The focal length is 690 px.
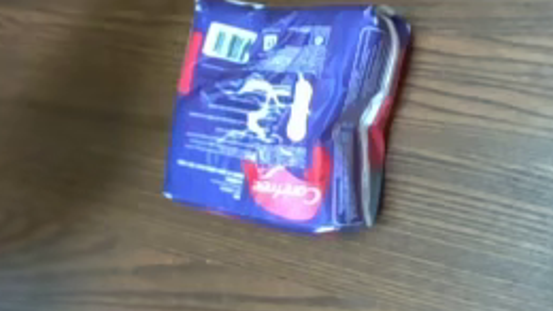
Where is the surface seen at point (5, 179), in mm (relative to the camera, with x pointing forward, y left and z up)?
(580, 211, -18)

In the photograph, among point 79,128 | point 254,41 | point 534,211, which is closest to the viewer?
point 534,211

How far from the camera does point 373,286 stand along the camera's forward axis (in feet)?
1.330

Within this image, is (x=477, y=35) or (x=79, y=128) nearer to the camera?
(x=477, y=35)

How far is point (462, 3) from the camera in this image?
1.261 ft

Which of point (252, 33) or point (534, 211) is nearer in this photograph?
point (534, 211)

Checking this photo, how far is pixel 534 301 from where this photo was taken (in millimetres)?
355

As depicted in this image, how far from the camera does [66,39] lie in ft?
1.818

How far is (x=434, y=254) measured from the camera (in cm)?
38.6

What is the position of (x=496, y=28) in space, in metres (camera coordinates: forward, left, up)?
(0.373, -0.124, 0.071)

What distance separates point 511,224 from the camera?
36.3 centimetres

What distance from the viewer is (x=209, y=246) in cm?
47.1

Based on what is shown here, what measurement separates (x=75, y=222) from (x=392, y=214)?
254mm

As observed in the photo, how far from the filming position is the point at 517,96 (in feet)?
1.197

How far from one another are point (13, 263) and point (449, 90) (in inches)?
14.63

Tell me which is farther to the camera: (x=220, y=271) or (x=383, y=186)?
(x=220, y=271)

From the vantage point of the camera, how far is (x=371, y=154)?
1.271 ft

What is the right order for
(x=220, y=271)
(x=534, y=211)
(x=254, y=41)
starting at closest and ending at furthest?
1. (x=534, y=211)
2. (x=254, y=41)
3. (x=220, y=271)

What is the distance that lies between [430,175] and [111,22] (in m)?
0.275

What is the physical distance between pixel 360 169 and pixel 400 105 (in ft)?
0.165

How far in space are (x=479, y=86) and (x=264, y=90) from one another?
12.0 centimetres

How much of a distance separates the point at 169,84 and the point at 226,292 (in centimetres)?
15.0

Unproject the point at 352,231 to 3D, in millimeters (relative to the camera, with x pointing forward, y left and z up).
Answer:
(415, -47, -45)
